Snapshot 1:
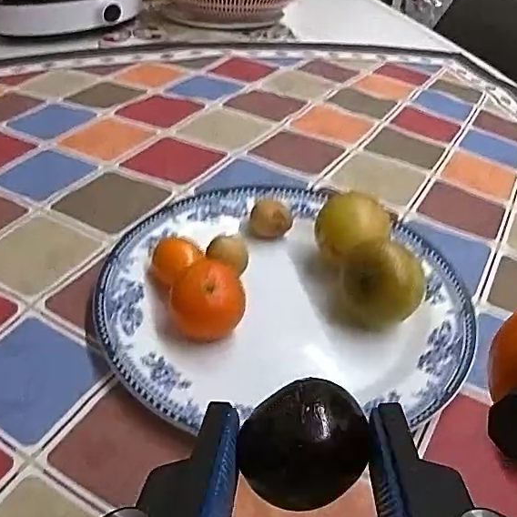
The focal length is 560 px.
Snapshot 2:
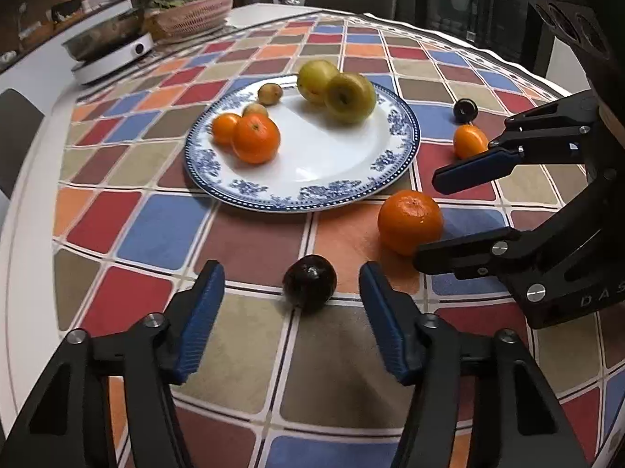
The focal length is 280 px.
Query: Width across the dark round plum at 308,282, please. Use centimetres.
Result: 2.9 cm
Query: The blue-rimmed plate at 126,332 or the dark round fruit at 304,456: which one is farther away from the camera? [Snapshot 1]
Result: the blue-rimmed plate
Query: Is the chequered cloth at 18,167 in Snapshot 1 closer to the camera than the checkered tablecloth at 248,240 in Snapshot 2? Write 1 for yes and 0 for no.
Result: 0
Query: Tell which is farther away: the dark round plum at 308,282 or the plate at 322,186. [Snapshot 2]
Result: the plate
